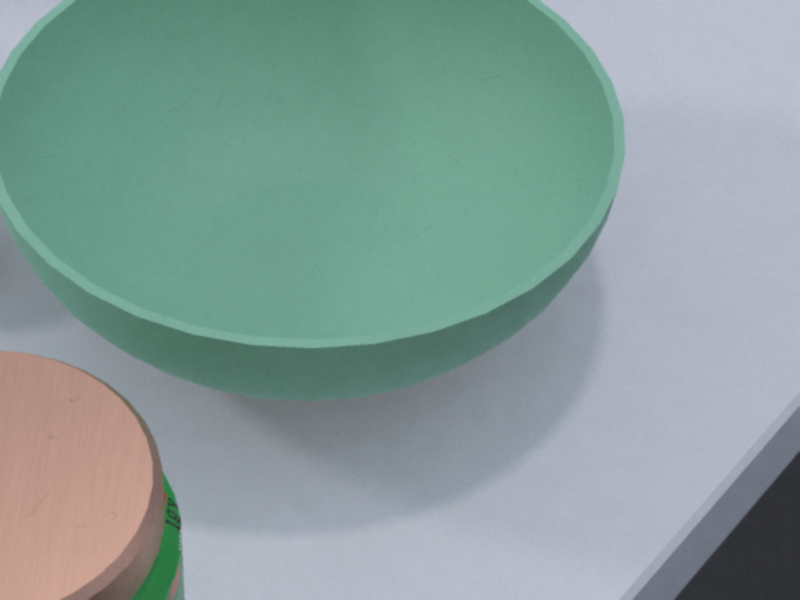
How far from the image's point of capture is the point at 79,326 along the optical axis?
2.171ft

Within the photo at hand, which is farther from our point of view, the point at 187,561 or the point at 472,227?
the point at 472,227

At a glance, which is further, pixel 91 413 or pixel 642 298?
pixel 642 298

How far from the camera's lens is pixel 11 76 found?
0.651m

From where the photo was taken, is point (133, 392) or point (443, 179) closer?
point (133, 392)

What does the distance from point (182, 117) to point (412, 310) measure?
98mm

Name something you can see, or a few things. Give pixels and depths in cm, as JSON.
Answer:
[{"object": "bowl", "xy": [306, 181], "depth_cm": 70.3}]

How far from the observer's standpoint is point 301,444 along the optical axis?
633 mm

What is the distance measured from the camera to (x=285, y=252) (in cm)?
68.1

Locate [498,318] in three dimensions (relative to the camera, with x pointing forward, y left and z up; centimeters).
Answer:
(59.6, -2.5, -0.5)

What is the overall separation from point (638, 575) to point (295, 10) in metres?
0.214

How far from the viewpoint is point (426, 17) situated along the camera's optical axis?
0.706m

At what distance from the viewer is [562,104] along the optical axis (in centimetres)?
67.8

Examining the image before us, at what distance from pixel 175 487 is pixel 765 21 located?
0.277 meters

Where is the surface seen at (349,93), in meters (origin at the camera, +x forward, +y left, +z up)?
(0.714, 0.015, 0.063)

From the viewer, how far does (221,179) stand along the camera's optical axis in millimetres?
701

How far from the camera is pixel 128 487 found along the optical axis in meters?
0.490

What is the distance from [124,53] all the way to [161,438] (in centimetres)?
12.8
